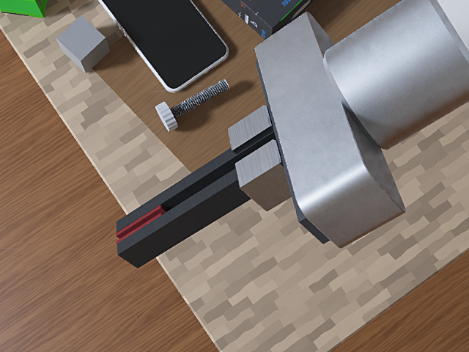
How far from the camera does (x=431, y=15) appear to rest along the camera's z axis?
37.1cm

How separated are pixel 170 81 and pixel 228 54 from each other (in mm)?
66

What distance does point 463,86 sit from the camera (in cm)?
37.7

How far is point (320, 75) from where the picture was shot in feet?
1.343

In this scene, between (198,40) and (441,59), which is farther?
(198,40)

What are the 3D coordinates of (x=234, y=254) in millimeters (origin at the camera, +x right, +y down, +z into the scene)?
(0, 76, 761)

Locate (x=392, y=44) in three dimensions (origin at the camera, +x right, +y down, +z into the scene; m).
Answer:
(0.076, -0.064, 0.378)

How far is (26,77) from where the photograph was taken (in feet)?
5.453

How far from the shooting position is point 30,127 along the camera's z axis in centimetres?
163.7

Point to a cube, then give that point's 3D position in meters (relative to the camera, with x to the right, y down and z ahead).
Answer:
(83,44), at (-0.148, -0.129, 0.769)

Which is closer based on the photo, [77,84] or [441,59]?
[441,59]

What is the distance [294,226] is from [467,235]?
17.1 cm

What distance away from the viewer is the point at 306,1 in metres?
0.798

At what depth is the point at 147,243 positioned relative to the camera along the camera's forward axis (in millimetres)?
450

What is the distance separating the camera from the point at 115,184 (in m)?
0.775

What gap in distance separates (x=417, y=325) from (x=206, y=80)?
94.4 cm

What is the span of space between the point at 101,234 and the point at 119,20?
847mm

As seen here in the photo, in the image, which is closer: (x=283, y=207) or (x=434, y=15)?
(x=434, y=15)
